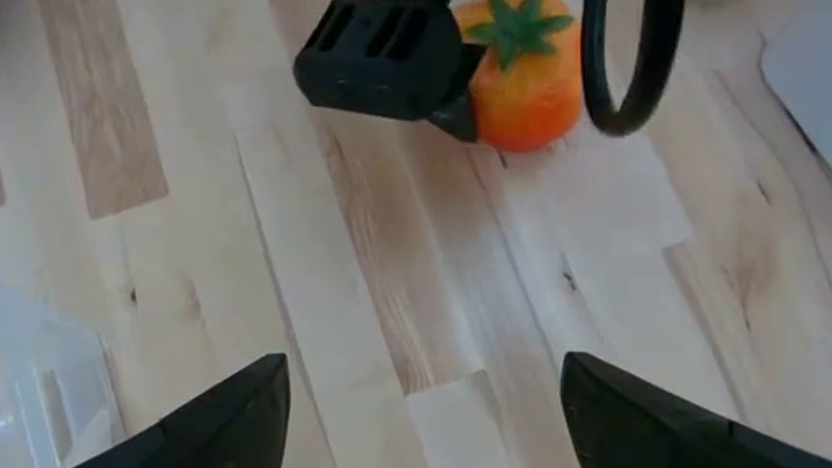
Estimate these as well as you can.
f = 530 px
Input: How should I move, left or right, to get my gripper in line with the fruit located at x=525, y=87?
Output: Right.
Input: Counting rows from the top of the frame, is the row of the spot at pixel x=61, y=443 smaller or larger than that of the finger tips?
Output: Larger.
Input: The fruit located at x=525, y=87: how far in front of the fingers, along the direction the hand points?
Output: 16 centimetres.
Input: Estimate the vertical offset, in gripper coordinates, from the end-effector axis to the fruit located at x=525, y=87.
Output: Up by 6 centimetres.
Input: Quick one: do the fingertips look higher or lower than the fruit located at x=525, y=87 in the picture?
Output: Lower.
